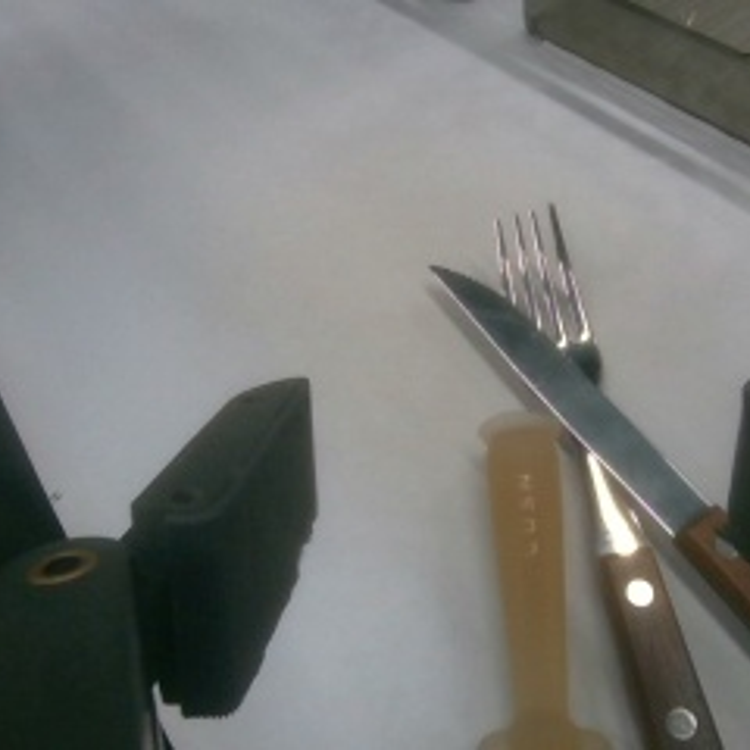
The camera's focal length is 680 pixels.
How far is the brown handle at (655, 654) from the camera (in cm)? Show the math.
Real size ≈ 1.3 cm
Edge pixels: (629, 663), (686, 644)
Size in the image = sqrt((686 - 629)^2 + (663 - 644)^2) = 60 px
Depth = focal length * real size / size in the image = 680 * 1.3 / 60 = 14.7 cm
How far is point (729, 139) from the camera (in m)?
0.243
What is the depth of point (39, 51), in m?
0.329
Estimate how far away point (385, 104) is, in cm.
27.7
